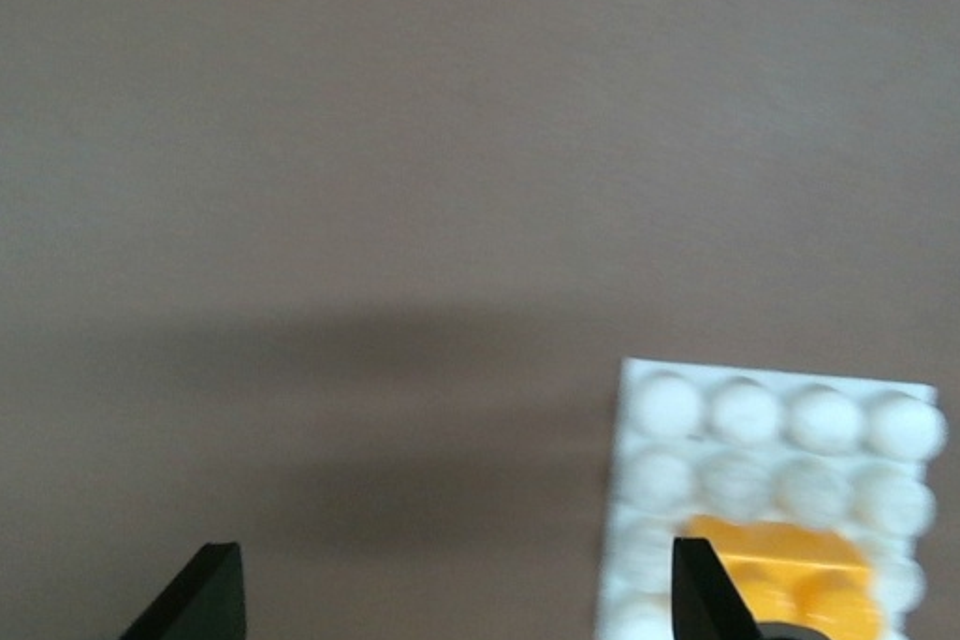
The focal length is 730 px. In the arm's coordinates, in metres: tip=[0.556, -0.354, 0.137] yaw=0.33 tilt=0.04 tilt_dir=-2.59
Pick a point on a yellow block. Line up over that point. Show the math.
Yellow block: at (798, 575)
Spot straight below the gripper: (497, 390)
Gap right in the image ≈ 0.111 m
Gap up in the image ≈ -0.057 m
Image right, in the arm's axes = (cos(yaw), sin(yaw)) = (cos(0.33), sin(0.33)) = (0.946, 0.324)
Image up, in the arm's axes = (-sin(yaw), cos(yaw)) = (-0.324, 0.946)
Move = gap right × image right + gap up × image up = 0.111 × (0.946, 0.324) + (-0.057) × (-0.324, 0.946) = (0.123, -0.018) m
New position = tip + move = (0.556, -0.354) + (0.123, -0.018) = (0.679, -0.372) m
Length of the move = √(0.123² + (-0.018)²) = 0.124 m
Lined up before moving (within 0.02 m)? 0.124 ≥ 0.02, so no
